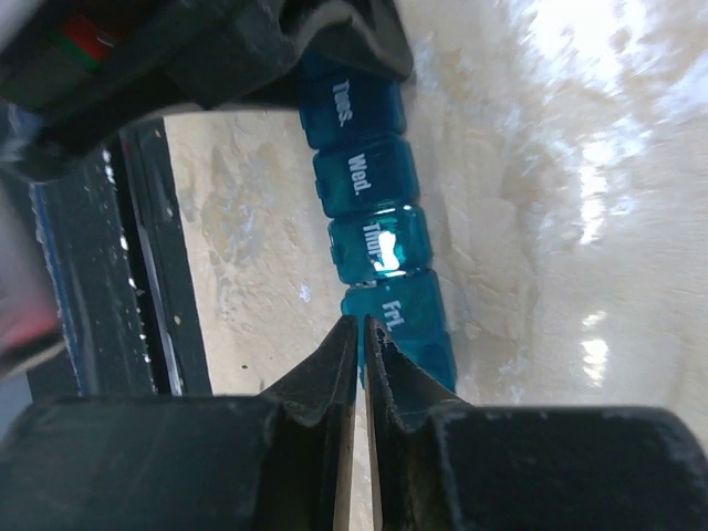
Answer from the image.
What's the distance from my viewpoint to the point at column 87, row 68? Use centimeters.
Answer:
7.7
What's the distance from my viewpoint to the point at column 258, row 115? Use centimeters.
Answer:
21.1
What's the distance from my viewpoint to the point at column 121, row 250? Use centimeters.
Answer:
25.5
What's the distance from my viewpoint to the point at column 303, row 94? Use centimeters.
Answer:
17.6
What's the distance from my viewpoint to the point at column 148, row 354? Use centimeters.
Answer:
26.5
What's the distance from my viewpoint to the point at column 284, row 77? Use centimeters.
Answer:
17.0
